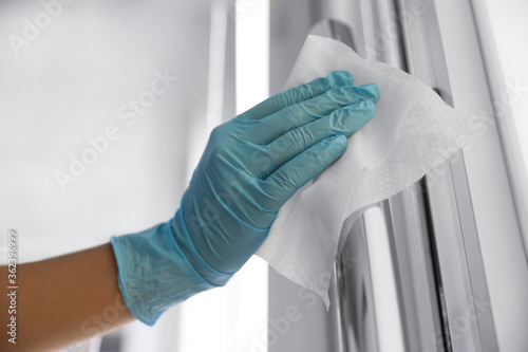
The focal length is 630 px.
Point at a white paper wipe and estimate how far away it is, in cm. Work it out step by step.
Pixel: (363, 161)
Edges: (289, 277), (410, 76)
Apparent size = sqrt((410 - 289)^2 + (277 - 76)^2) = 235 px
Real size: about 14.9 cm
Distance = focal length * real size / apparent size = 630 * 14.9 / 235 = 39.9 cm
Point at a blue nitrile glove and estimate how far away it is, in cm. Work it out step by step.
Pixel: (240, 190)
Edges: (128, 304), (352, 80)
Apparent size = sqrt((352 - 128)^2 + (304 - 80)^2) = 317 px
Real size: about 23.2 cm
Distance = focal length * real size / apparent size = 630 * 23.2 / 317 = 46.1 cm
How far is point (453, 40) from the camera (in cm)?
42.7
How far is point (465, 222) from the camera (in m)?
0.403
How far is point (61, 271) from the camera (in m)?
0.482
